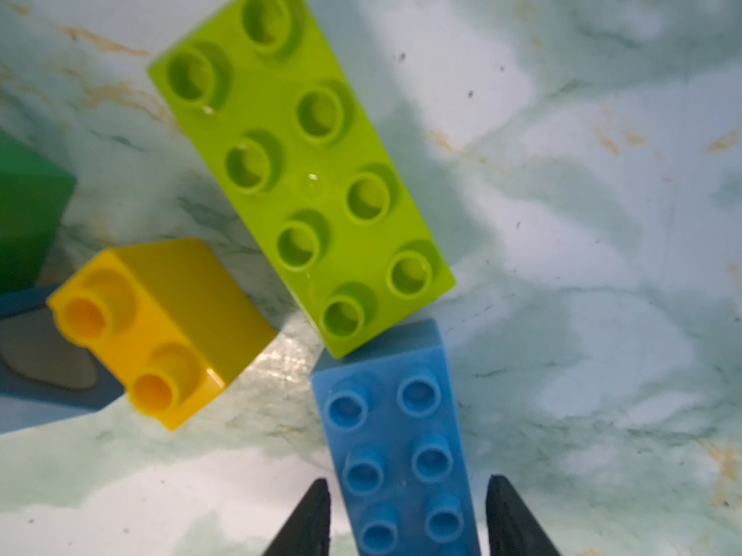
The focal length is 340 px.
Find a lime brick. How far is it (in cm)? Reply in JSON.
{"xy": [251, 82], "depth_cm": 6.4}
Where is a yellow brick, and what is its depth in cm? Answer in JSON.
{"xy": [159, 311], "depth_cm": 6.3}
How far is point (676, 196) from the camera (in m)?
0.09
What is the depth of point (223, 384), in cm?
6.6
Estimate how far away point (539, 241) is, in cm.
9.1
